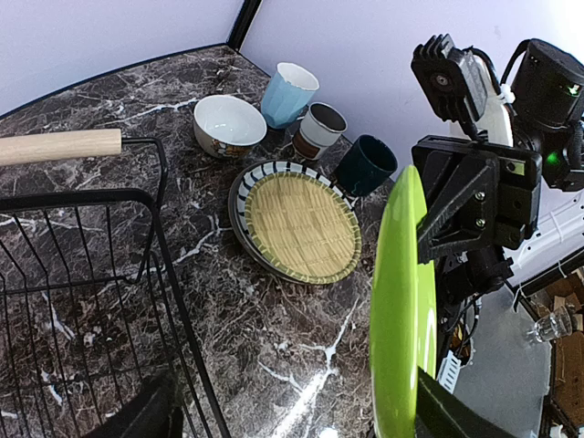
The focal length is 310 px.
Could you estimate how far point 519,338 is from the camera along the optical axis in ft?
1.910

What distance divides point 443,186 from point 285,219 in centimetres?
26.4

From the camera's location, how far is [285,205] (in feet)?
1.446

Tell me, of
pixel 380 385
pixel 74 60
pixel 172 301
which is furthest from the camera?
pixel 74 60

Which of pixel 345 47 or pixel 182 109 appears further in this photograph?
pixel 345 47

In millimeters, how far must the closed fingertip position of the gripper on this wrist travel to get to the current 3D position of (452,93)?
175

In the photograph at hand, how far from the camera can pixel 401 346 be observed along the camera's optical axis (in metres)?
0.069

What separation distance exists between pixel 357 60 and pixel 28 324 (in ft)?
2.442

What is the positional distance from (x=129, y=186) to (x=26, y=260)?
6.62 inches

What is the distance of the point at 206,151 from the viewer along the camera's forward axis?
1.475 feet

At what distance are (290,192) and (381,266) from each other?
38.0 cm

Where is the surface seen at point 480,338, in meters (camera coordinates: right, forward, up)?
(0.395, 0.515, -0.239)

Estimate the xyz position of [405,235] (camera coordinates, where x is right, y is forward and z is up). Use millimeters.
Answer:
(32, 79, -4)

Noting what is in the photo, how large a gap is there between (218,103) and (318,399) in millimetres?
449

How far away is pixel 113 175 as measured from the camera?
1.253 feet

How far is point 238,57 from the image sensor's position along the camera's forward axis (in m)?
0.683

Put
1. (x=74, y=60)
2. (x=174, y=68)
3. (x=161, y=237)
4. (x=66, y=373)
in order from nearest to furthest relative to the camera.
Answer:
1. (x=161, y=237)
2. (x=66, y=373)
3. (x=74, y=60)
4. (x=174, y=68)

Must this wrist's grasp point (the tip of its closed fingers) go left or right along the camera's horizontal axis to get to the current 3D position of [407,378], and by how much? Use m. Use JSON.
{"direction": "right", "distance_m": 0.028}

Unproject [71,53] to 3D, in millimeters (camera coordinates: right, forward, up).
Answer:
(-366, 398, 286)

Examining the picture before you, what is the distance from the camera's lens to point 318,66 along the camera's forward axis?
685 millimetres

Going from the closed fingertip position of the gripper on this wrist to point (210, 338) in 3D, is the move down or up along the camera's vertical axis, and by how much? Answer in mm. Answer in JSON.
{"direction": "down", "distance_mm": 79}

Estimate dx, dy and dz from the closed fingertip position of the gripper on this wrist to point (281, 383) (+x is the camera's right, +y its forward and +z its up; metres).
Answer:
(-0.006, 0.239, -0.137)

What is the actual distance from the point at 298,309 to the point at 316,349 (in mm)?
57

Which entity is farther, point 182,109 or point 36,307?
point 182,109

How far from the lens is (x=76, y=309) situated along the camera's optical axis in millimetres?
276

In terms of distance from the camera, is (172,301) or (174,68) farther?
(174,68)

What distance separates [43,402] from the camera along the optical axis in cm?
20.8
